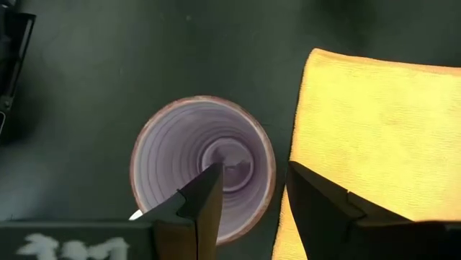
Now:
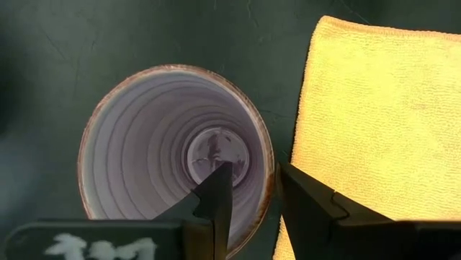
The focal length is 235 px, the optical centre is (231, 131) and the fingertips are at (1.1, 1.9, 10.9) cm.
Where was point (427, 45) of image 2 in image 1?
[398, 73]
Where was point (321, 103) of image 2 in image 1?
[313, 119]
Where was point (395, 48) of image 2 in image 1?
[373, 75]
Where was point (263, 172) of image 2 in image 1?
[267, 175]
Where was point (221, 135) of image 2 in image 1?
[230, 144]
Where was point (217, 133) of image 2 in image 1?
[227, 144]
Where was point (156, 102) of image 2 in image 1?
[184, 124]
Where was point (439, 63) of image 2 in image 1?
[407, 88]
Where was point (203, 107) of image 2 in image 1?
[216, 123]
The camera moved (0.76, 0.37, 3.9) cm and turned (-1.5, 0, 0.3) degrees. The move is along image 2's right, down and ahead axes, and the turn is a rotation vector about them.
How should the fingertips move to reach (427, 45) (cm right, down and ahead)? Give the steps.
Match in image 1: (398, 73)
Lens distortion: small
With the camera's turn undone = (398, 73) rotated by (1.5, 0, -0.3) degrees = (399, 66)
Disparity in x = 399 − 427 = -28 px
Pixels from centre = 399 − 231 = 168 px
Depth = (focal length × move right − pixels from centre × move ahead) / disparity = (235 × 0.76 − 168 × 3.9) / (-28) = (178.6 − 655.2) / (-28) = -476.6 / (-28) = 17.0 cm
Right of the camera ≈ 14.4 cm
Down from the camera ≈ -6.3 cm
Offset = (right, down, depth) − fingertips = (14.4, -6.3, 17.0) − (1.1, 1.9, 10.9) = (13.3, -8.2, 6.1) cm
Between the fingers? no
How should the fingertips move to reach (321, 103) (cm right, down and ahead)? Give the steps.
Match in image 1: (313, 119)
Lens distortion: small
With the camera's turn undone = (313, 119) rotated by (1.5, 0, -0.3) degrees = (313, 112)
Disparity in y = 112 − 103 = 9 px, too small to triangulate
Depth ≈ 17.8 cm
Right of the camera = (x − centre x) × depth / focal length = (321 − 231) × 17.8 / 235 = 6.8 cm
Down from the camera = (y − centre y) × depth / focal length = (103 − 131) × 17.8 / 235 = -2.1 cm
Offset = (right, down, depth) − fingertips = (6.8, -2.1, 17.8) − (1.1, 1.9, 10.9) = (5.7, -4.0, 6.9) cm
Between the fingers? no
